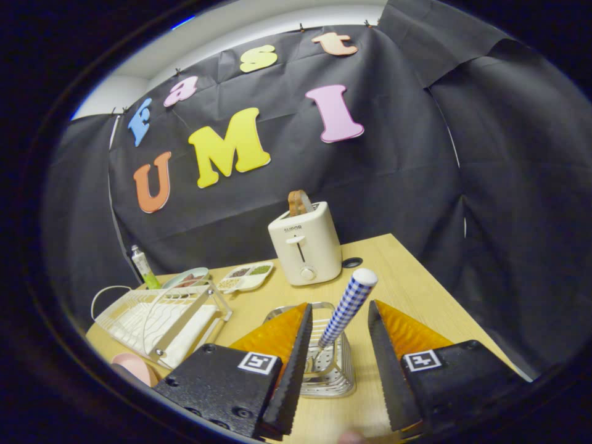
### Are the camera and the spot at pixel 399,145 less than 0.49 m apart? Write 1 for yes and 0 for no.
0

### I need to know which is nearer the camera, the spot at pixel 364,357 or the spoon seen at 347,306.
Of the spot at pixel 364,357 and the spoon seen at 347,306, nearest the camera position is the spoon seen at 347,306.

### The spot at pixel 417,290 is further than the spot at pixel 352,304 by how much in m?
The spot at pixel 417,290 is farther from the camera than the spot at pixel 352,304 by 0.169 m.

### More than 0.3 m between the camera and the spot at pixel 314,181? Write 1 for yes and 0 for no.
1

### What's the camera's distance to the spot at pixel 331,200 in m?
The camera is separated from the spot at pixel 331,200 by 0.725 m.

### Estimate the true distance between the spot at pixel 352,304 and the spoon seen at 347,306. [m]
Between the spot at pixel 352,304 and the spoon seen at 347,306, the distance is 0.004 m.

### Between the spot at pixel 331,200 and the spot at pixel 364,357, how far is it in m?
The actual distance between the spot at pixel 364,357 and the spot at pixel 331,200 is close to 0.621 m.

